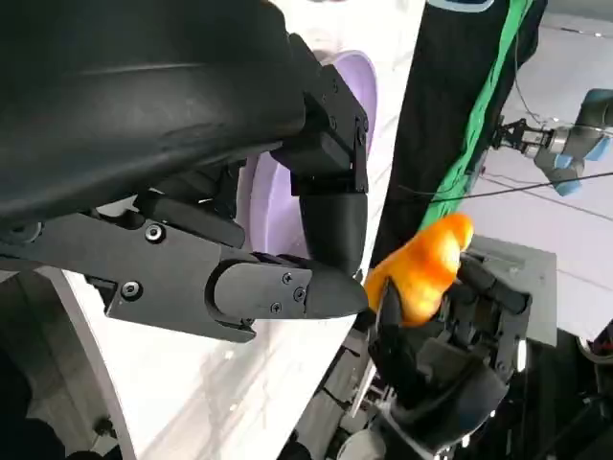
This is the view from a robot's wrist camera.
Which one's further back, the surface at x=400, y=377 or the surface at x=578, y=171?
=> the surface at x=578, y=171
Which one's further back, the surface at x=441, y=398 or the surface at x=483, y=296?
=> the surface at x=483, y=296
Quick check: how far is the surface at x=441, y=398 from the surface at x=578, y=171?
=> approximately 44.2 inches
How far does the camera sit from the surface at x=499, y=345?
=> approximately 9.8 inches
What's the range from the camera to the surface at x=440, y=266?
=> approximately 10.0 inches
